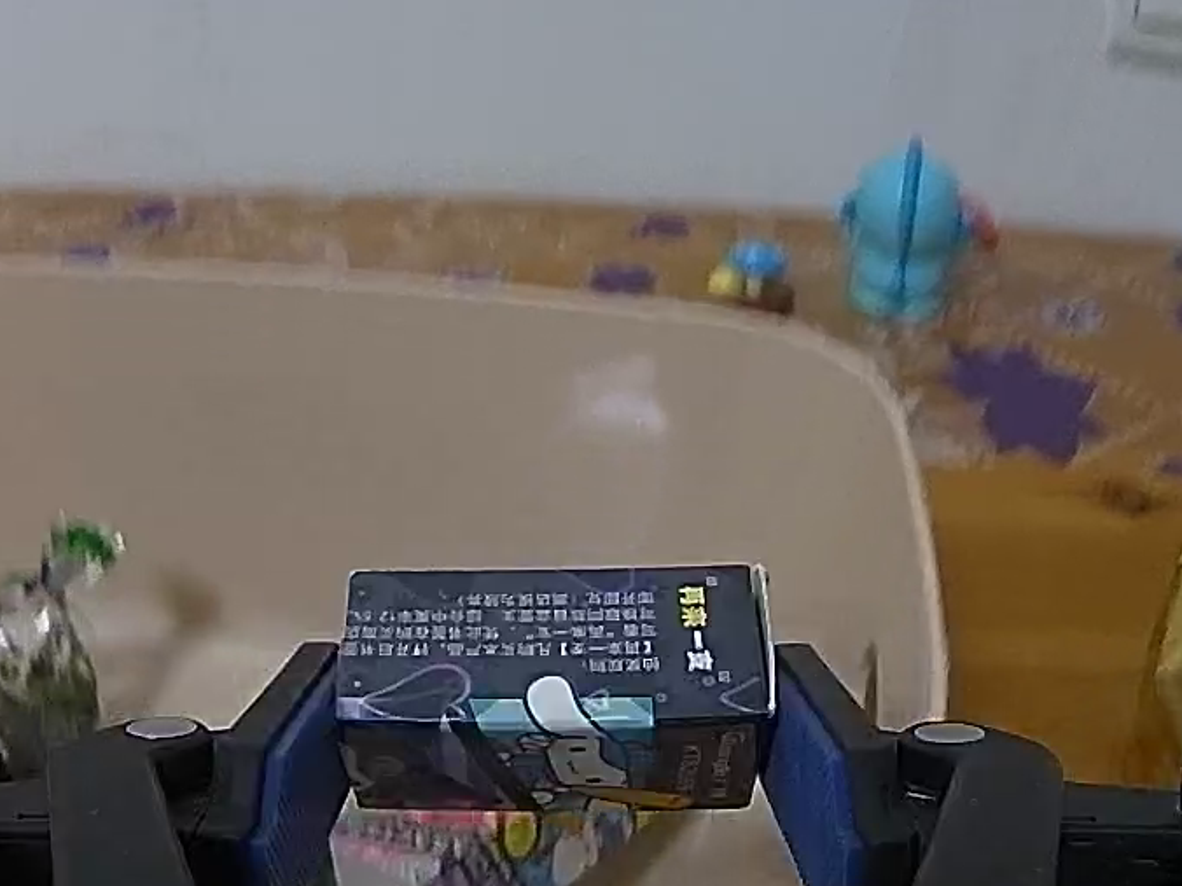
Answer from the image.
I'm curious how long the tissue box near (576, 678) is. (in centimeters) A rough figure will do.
4

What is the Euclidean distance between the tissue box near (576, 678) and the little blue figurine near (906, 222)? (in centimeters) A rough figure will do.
39

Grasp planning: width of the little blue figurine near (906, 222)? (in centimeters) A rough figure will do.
5

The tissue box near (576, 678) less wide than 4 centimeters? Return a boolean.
True

